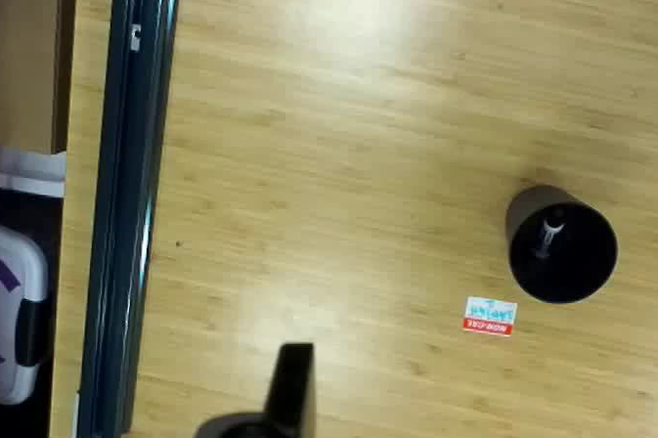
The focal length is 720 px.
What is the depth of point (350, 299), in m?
0.759
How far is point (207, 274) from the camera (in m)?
0.761
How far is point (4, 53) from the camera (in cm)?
83.5
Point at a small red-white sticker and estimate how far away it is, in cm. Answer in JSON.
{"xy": [490, 312], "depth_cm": 75.3}
